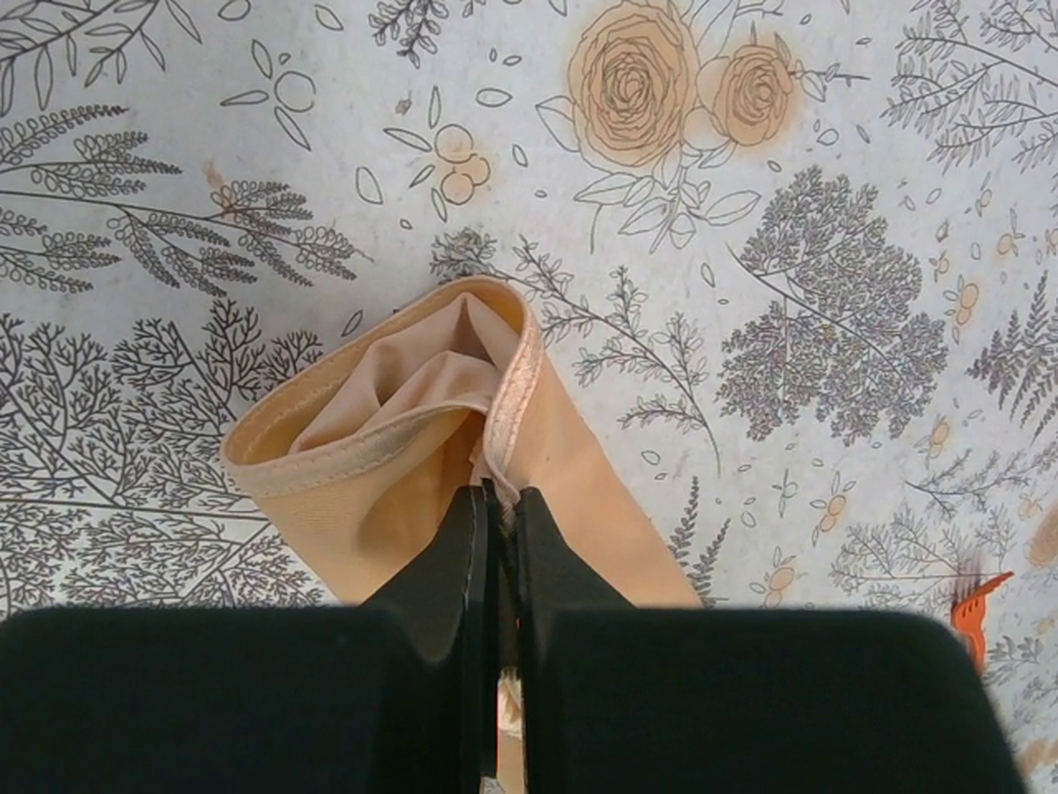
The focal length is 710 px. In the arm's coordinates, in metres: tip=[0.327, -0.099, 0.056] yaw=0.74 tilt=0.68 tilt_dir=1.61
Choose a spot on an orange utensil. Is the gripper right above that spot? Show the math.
Orange utensil: pixel (967, 611)
Spot straight below the gripper: (469, 460)
Offset right in the picture ~ 0.285 m
Offset up in the picture ~ -0.157 m
Picture right, in the arm's axes = (cos(yaw), sin(yaw)) = (cos(0.74), sin(0.74)) = (0.738, 0.674)
Picture up, in the arm's axes = (-sin(yaw), cos(yaw)) = (-0.674, 0.738)
Move = offset right * picture right + offset up * picture up = 0.285 * (0.738, 0.674) + (-0.157) * (-0.674, 0.738) = (0.316, 0.076) m
Target = tip + move = (0.327, -0.099) + (0.316, 0.076) = (0.643, -0.023) m
Length of the move = sqrt(0.316**2 + 0.076**2) = 0.325 m
Lined up (within 0.02 m)? 0.325 >= 0.02, so no
